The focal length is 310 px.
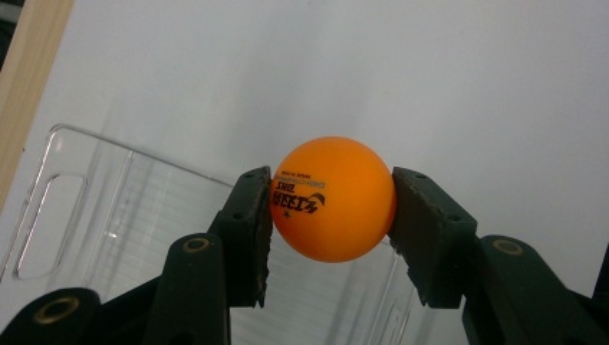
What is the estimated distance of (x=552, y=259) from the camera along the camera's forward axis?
21.8 cm

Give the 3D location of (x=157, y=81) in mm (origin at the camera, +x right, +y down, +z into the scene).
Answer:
(-140, -87, 295)

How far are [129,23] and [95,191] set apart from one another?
0.553ft

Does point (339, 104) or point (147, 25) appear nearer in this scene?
point (339, 104)

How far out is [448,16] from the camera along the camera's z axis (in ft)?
0.800

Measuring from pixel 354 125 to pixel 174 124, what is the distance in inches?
6.45

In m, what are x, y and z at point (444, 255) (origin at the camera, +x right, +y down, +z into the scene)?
(0.030, 0.018, 0.067)

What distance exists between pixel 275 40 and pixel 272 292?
0.214 m

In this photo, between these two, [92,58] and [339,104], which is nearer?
[339,104]

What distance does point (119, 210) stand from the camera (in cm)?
29.0

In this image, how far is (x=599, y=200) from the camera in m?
0.215

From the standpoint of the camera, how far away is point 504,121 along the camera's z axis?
23.0 centimetres

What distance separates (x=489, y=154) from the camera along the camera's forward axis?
0.231 meters

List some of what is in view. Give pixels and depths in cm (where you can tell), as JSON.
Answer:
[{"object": "clear plastic box", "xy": [108, 209]}, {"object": "orange ball", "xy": [332, 199], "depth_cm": 7.5}]

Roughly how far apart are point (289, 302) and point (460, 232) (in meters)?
0.212

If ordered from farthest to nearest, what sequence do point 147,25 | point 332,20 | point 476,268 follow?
point 147,25 → point 332,20 → point 476,268

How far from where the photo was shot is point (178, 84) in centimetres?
28.9

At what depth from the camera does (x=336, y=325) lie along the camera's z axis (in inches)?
9.55
